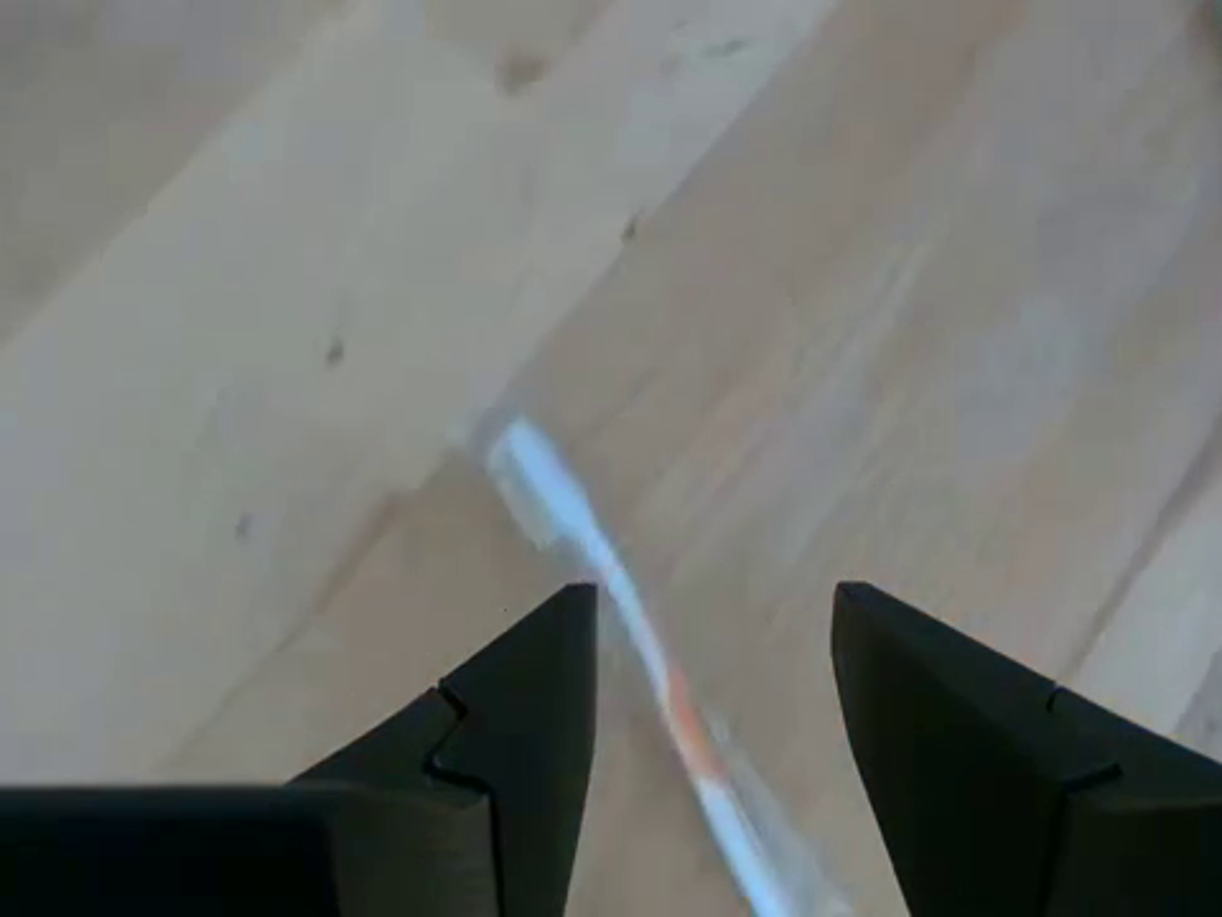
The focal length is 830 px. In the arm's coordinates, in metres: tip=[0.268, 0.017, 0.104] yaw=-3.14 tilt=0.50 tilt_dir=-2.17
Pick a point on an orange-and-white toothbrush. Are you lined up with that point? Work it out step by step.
Orange-and-white toothbrush: pixel (576, 541)
Where the gripper would land: (552, 566)
Gap right in the picture ≈ 0.007 m
Gap up in the picture ≈ 0.006 m
Picture right, in the arm's axes = (cos(yaw), sin(yaw)) = (cos(-3.14), sin(-3.14)) = (-1.000, -0.002)
Picture up, in the arm's axes = (-sin(yaw), cos(yaw)) = (0.002, -1.000)
Move = gap right × picture right + gap up × picture up = 0.007 × (-1.000, -0.002) + 0.006 × (0.002, -1.000) = (-0.007, -0.006) m
New position = tip + move = (0.268, 0.017) + (-0.007, -0.006) = (0.261, 0.011) m
Length of the move = √((-0.007)² + (-0.006)²) = 0.009 m
Lined up (within 0.02 m)? 0.009 < 0.02, so yes
